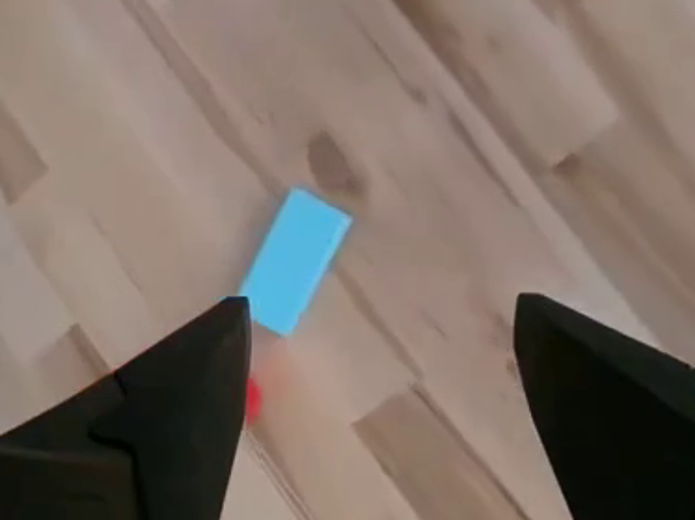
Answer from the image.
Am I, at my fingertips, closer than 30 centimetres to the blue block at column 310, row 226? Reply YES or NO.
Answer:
YES
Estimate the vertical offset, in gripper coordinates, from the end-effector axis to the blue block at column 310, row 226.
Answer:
4.3 centimetres down
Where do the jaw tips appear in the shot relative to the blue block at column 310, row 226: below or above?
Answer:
below
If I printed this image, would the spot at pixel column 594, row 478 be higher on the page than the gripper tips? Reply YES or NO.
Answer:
NO
